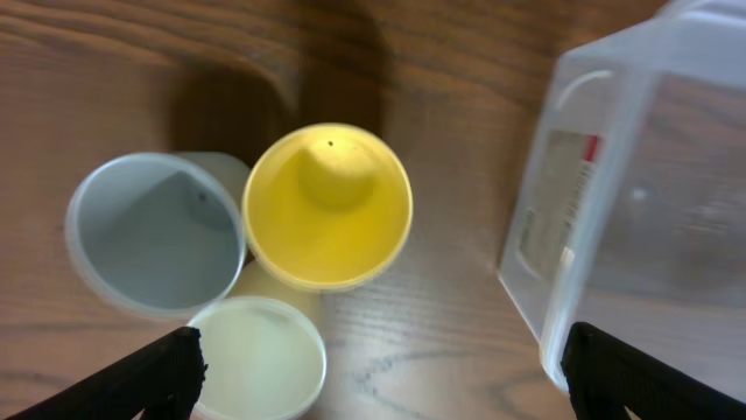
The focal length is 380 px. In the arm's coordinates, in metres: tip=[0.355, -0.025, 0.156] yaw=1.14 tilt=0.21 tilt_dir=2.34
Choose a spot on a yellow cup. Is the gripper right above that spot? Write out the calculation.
Yellow cup: at (328, 193)
Spot straight below the gripper: (356, 199)
Gap right in the picture: about -0.018 m
Gap up in the picture: about 0.004 m
Picture right, in the arm's axes = (cos(yaw), sin(yaw)) = (cos(1.14), sin(1.14)) = (0.418, 0.909)
Picture up, in the arm's axes = (-sin(yaw), cos(yaw)) = (-0.909, 0.418)
Move = gap right * picture right + gap up * picture up = -0.018 * (0.418, 0.909) + 0.004 * (-0.909, 0.418) = (-0.011, -0.015) m
New position = tip + move = (0.355, -0.025) + (-0.011, -0.015) = (0.344, -0.040) m
Length of the move = sqrt((-0.011)^2 + (-0.015)^2) = 0.019 m
Lined up (within 0.02 m)? 0.019 < 0.02, so yes
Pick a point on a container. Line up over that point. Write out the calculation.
Container: at (623, 261)
Spot straight below the gripper: (356, 199)
Gap right in the picture: about 0.201 m
Gap up in the picture: about -0.051 m
Picture right, in the arm's axes = (cos(yaw), sin(yaw)) = (cos(1.14), sin(1.14)) = (0.418, 0.909)
Picture up, in the arm's axes = (-sin(yaw), cos(yaw)) = (-0.909, 0.418)
Move = gap right * picture right + gap up * picture up = 0.201 * (0.418, 0.909) + (-0.051) * (-0.909, 0.418) = (0.130, 0.161) m
New position = tip + move = (0.355, -0.025) + (0.130, 0.161) = (0.485, 0.136) m
Length of the move = sqrt(0.130^2 + 0.161^2) = 0.207 m
Lined up to begin with (within 0.02 m)? 0.207 >= 0.02, so no
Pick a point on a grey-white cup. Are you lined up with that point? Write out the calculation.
Grey-white cup: at (154, 231)
Spot straight below the gripper: (356, 199)
Gap right in the picture: about -0.120 m
Gap up in the picture: about -0.014 m
Picture right, in the arm's axes = (cos(yaw), sin(yaw)) = (cos(1.14), sin(1.14)) = (0.418, 0.909)
Picture up, in the arm's axes = (-sin(yaw), cos(yaw)) = (-0.909, 0.418)
Move = gap right * picture right + gap up * picture up = -0.120 * (0.418, 0.909) + (-0.014) * (-0.909, 0.418) = (-0.037, -0.115) m
New position = tip + move = (0.355, -0.025) + (-0.037, -0.115) = (0.318, -0.140) m
Length of the move = sqrt((-0.037)^2 + (-0.115)^2) = 0.121 m
Lined up (within 0.02 m)? 0.121 >= 0.02, so no
